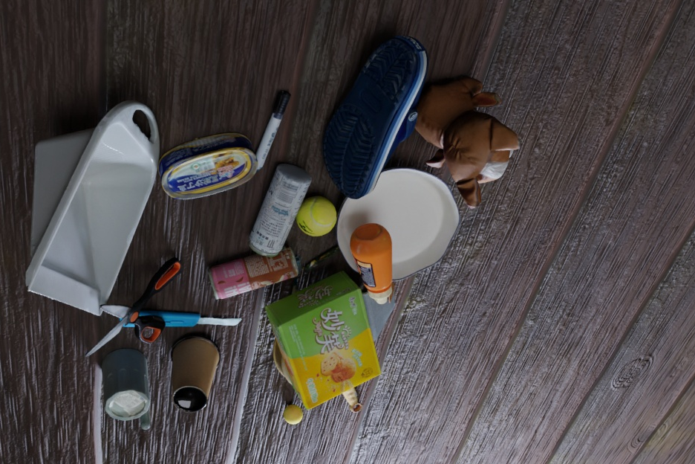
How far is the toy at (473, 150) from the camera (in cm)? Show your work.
Endpoints: (428, 85), (503, 162)
Real size ≈ 15.7 cm
Size in pixels = √((503 - 428)² + (162 - 85)²) = 107 px
Focal length ≈ 680 px
Depth = focal length × real size / size in pixels = 680 × 15.7 / 107 = 99.8 cm
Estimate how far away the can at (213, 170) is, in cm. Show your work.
Endpoints: (160, 181), (254, 152)
Real size ≈ 14.7 cm
Size in pixels = √((254 - 160)² + (181 - 152)²) = 98 px
Depth = focal length × real size / size in pixels = 680 × 14.7 / 98 = 102.0 cm
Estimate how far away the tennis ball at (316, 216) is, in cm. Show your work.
Endpoints: (295, 216), (337, 216)
Real size ≈ 6.7 cm
Size in pixels = 337 - 295 = 42 px
Depth = focal length × real size / size in pixels = 680 × 6.7 / 42 = 108.5 cm
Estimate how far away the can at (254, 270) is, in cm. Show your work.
Endpoints: (211, 285), (296, 259)
Real size ≈ 15.1 cm
Size in pixels = √((296 - 211)² + (285 - 259)²) = 89 px
Depth = focal length × real size / size in pixels = 680 × 15.1 / 89 = 115.4 cm
